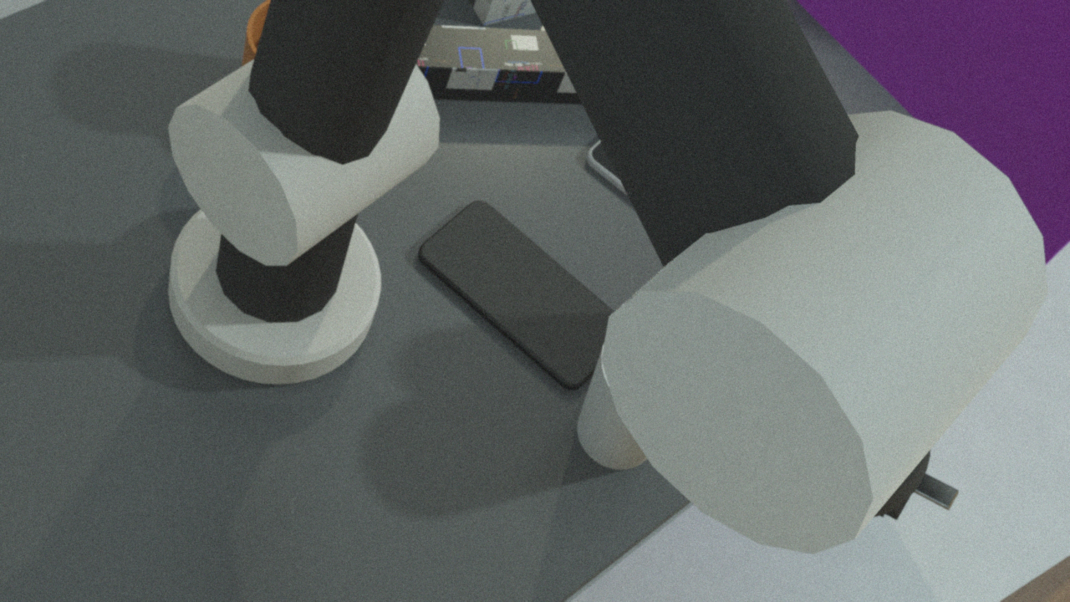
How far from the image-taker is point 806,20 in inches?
52.16

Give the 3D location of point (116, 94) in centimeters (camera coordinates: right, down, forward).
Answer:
(-30.6, -15.1, 110.2)

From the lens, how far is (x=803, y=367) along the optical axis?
456 millimetres

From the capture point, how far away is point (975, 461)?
207.5 centimetres

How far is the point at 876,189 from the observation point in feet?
1.639

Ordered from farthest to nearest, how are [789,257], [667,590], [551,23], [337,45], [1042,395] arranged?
1. [1042,395]
2. [667,590]
3. [337,45]
4. [551,23]
5. [789,257]

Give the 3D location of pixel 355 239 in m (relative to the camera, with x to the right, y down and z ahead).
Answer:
(-0.125, -0.043, 1.049)

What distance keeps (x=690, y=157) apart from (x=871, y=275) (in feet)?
0.245

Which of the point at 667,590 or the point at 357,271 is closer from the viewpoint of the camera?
the point at 357,271

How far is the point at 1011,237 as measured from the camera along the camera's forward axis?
510 millimetres

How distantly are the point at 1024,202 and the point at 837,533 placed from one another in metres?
1.172

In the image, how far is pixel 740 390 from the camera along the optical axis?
0.484 m

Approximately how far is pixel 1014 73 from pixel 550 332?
0.679 meters

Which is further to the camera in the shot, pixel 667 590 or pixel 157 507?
pixel 667 590

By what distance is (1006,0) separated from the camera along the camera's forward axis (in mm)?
1471

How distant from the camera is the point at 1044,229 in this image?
1571mm

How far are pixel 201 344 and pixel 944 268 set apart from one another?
0.620 m
